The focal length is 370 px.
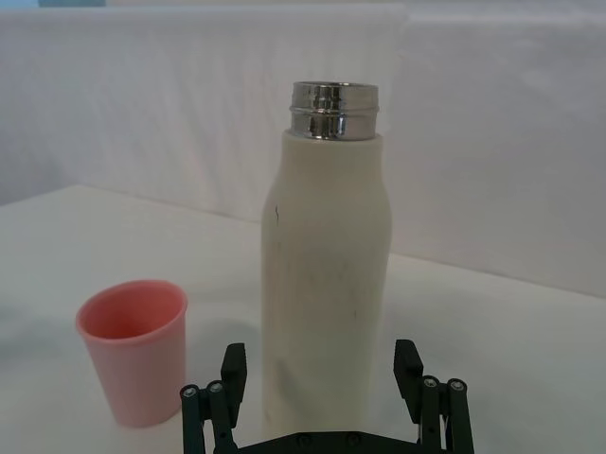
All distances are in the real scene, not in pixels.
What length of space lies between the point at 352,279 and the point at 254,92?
39.4cm

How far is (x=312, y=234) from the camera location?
0.165 meters

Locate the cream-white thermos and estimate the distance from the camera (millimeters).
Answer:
[324, 274], 171 millimeters

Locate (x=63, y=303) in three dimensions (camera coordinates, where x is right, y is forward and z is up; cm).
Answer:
(-25.1, 38.4, -7.3)

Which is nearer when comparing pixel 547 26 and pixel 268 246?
pixel 268 246

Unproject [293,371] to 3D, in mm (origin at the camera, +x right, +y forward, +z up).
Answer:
(-7, 197, -73)

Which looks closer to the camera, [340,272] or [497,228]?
[340,272]

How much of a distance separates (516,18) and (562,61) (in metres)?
0.062

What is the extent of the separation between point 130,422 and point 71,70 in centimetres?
59.4

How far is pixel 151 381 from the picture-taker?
0.237 m

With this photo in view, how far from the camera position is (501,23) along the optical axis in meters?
0.366

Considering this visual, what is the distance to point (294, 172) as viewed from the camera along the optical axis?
16.5cm

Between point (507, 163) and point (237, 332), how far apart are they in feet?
1.116

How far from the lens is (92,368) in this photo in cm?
30.3

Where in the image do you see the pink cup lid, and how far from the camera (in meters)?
[135, 351], 0.220 meters

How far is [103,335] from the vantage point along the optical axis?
252 mm

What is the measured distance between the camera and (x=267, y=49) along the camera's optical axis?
467mm

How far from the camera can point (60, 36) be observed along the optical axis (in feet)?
1.922

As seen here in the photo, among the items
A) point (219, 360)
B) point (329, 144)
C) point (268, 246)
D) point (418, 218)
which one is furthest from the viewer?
point (418, 218)
